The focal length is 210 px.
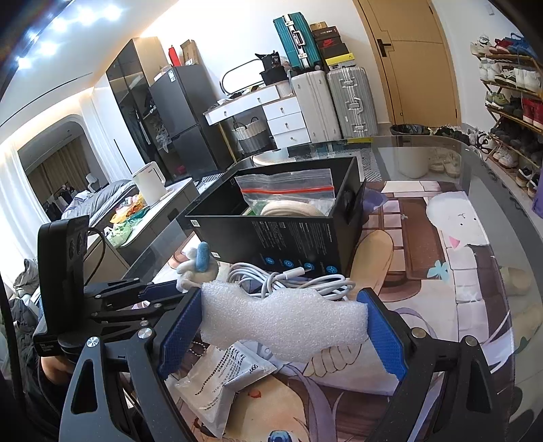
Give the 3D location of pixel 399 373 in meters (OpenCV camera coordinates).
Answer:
(0.044, 0.052, 0.056)

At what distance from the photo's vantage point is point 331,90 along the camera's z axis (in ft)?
4.733

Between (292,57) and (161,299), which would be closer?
(161,299)

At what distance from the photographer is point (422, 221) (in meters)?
0.205

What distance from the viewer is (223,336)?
3.96 inches

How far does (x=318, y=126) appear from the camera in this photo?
1.707 meters

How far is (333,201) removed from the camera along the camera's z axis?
14.2cm

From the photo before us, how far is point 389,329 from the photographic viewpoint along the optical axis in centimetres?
7.2

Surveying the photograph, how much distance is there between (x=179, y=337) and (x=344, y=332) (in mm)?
78

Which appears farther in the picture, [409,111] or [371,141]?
[409,111]

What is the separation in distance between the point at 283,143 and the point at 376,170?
5.769 feet

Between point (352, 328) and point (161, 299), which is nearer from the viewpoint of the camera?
point (352, 328)

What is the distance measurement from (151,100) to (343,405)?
10.040ft

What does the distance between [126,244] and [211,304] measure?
0.902 m

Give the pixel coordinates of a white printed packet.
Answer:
(224,383)

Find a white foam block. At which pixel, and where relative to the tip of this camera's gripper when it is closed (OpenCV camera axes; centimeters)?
(283, 323), offset (0.0, 0.7, -3.2)

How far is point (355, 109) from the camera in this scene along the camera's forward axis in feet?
4.815

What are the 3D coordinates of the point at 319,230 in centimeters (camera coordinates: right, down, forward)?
(2.8, -0.3, 15.2)

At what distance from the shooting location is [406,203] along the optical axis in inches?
9.37
